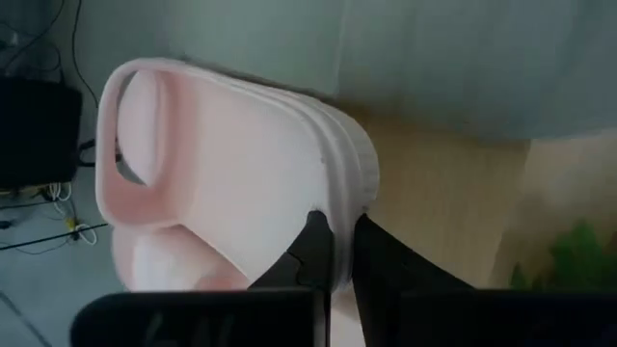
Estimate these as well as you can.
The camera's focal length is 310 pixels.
Prompt: How far away from the viewer does the surface at (x=74, y=92) sit, in m?
Response: 2.00m

Prompt: Quick one: depth of the surface at (x=34, y=126), in m?
Response: 1.85m

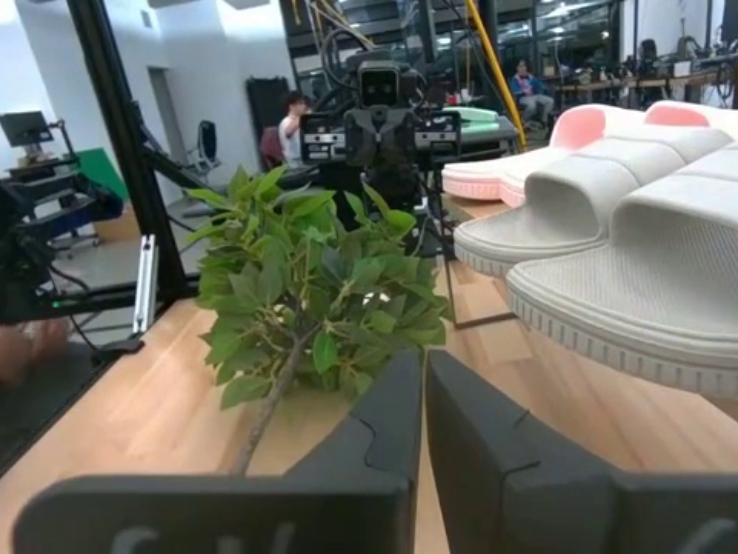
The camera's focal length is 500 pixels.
Prompt: How far away from the viewer does the surface at (x=712, y=447) sit, in m?
Response: 0.32m

Prompt: Quick one: depth of the grey slides at (x=692, y=263), in m?
Response: 0.17m

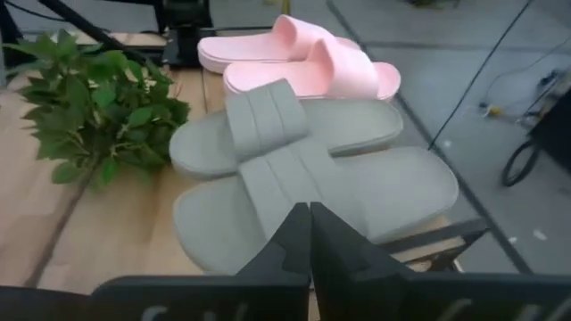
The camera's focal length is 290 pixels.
Prompt: How far away from the viewer does the grey slides at (x=303, y=174) sit, in m?
Response: 0.23m

Prompt: Quick one: depth of the surface at (x=240, y=167), in m?
Response: 0.24m

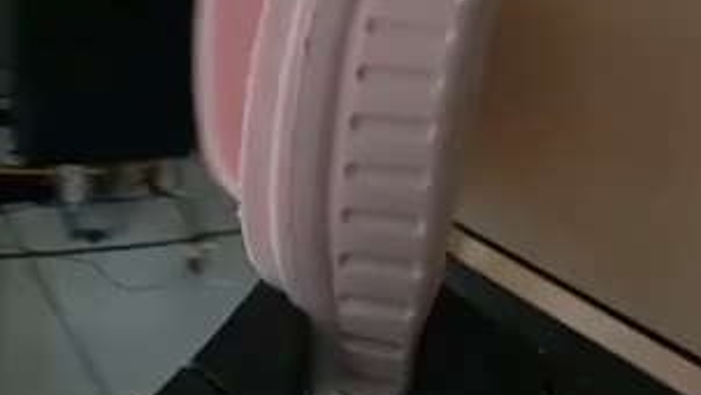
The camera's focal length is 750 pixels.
Prompt: How far away from the viewer does the pink slide at (x=337, y=154) sit, in m?
Response: 0.08m

Prompt: Quick one: depth of the surface at (x=305, y=94), in m?
Response: 0.08m

